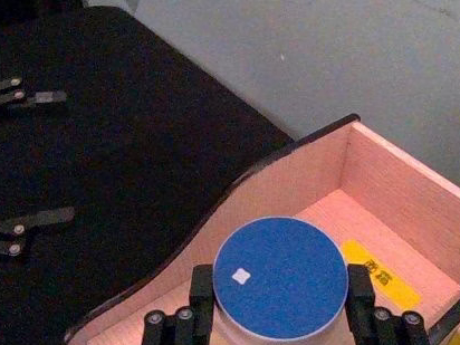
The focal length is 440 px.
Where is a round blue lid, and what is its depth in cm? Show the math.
Position in the image: (278, 270)
Opposite edges: (213, 278), (346, 278)
Size in the image = 346 - 213 = 133 px
Real size: about 4.5 cm
Distance = focal length * real size / size in the image = 440 * 4.5 / 133 = 14.9 cm
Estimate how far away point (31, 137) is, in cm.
45.1
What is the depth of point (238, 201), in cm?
22.6
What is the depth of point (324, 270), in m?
0.152
